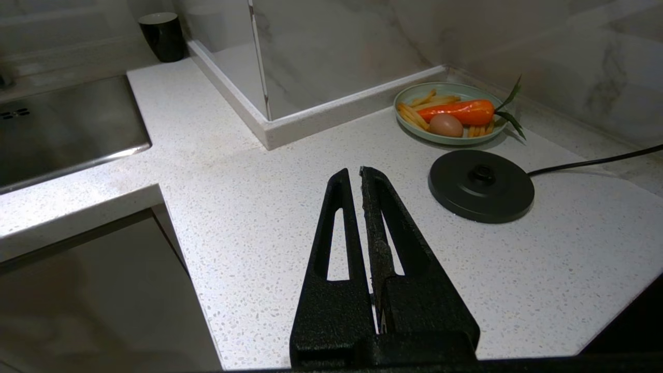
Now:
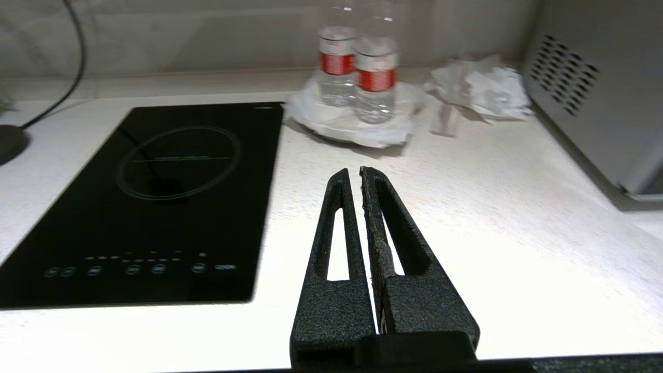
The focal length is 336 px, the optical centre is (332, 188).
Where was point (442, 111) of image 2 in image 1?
out of view
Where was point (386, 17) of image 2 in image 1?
out of view
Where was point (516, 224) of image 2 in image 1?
out of view
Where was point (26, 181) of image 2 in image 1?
[231, 160]
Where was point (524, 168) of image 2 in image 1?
out of view
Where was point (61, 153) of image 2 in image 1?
[260, 137]
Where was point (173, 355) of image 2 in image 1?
out of view
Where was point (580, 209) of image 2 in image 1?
out of view
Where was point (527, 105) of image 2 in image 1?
out of view
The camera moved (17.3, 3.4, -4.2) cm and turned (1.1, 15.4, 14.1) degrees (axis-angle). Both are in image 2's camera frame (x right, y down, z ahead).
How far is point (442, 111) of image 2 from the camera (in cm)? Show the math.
In image 1: out of view, so can't triangulate
Depth by eye ≈ 62.8 cm
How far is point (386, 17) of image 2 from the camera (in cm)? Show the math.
In image 1: out of view, so can't triangulate
Depth by eye ≈ 44.5 cm
